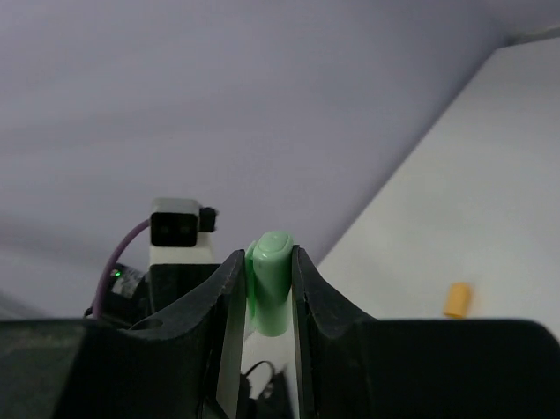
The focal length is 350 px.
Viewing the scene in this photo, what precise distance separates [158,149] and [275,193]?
0.787 ft

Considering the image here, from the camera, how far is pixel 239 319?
123 millimetres

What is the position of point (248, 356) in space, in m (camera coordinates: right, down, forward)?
(-0.068, 0.318, 0.747)

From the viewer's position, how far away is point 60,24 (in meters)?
0.57

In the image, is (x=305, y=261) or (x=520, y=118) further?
(x=520, y=118)

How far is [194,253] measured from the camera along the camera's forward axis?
321 millimetres

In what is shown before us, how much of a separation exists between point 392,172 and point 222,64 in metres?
0.40

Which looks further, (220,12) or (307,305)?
(220,12)

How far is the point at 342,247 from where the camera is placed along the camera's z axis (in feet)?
2.31

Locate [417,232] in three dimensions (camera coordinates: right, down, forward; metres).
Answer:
(0.214, 0.036, 0.540)

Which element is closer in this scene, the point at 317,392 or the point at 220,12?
the point at 317,392

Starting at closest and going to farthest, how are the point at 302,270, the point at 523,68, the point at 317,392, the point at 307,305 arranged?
1. the point at 317,392
2. the point at 307,305
3. the point at 302,270
4. the point at 523,68

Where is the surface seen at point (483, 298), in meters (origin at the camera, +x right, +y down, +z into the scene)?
(0.226, 0.099, 0.380)

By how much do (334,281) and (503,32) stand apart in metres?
0.57

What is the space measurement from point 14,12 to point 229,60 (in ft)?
1.11

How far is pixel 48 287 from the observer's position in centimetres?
70.7

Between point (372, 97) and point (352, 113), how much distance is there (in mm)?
49

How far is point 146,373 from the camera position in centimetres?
5.0

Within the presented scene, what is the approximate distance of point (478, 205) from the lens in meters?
0.47

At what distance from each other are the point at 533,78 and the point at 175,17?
589 millimetres

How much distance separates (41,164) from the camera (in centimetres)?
62.7

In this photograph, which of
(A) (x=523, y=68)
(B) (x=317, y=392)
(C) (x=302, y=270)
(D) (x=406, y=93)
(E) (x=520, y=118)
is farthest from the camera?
(D) (x=406, y=93)

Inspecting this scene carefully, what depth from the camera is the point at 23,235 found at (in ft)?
2.18
